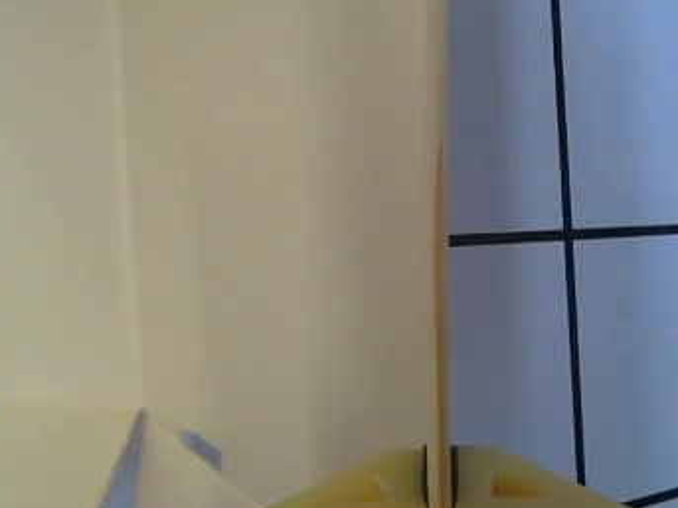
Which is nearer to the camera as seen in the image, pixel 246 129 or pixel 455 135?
pixel 246 129

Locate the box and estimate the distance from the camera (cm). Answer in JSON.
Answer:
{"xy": [269, 84], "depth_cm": 13.9}

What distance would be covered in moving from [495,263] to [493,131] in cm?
4.4

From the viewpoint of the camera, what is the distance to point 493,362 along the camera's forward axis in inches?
10.09

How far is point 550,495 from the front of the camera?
0.252ft

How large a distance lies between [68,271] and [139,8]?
0.064 m

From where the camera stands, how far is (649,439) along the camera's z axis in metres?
0.283

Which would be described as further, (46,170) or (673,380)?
(673,380)

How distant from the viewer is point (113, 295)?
0.635ft

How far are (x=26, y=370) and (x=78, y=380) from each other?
0.012 metres

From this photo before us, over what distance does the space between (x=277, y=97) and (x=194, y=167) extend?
34 millimetres

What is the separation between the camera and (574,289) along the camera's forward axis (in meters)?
0.270

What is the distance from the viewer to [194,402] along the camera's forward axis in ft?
0.572

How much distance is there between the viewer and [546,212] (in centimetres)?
26.5

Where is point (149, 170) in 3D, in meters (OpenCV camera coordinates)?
(-0.042, -0.019, 0.181)

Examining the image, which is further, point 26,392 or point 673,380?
point 673,380

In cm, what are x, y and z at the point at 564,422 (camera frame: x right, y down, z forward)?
(7.8, 5.8, 26.7)

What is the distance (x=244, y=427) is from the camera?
158 millimetres
